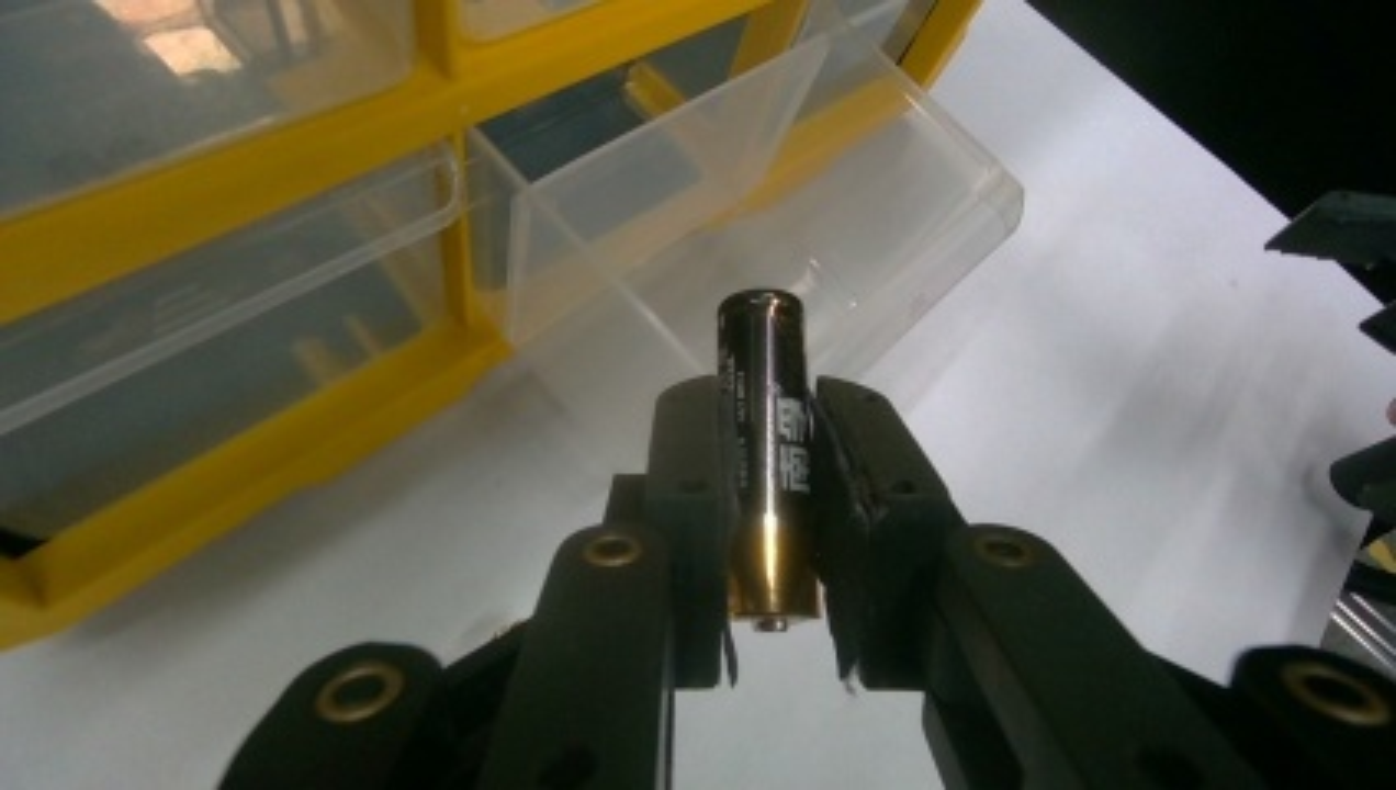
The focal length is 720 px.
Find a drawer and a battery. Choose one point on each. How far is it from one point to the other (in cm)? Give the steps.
Drawer: pixel (758, 176), depth ~ 26.6 cm
Battery: pixel (762, 413), depth ~ 8.9 cm
Offset in the image plane ~ 8.5 cm
Depth offset = 26.6 - 8.9 = 17.7 cm
Distance = sqrt(offset in the image plane**2 + depth offset**2) = sqrt(8.5**2 + 17.7**2) = 19.6 cm
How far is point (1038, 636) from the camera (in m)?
0.057
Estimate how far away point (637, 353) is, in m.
0.159
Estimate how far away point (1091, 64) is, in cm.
41.7
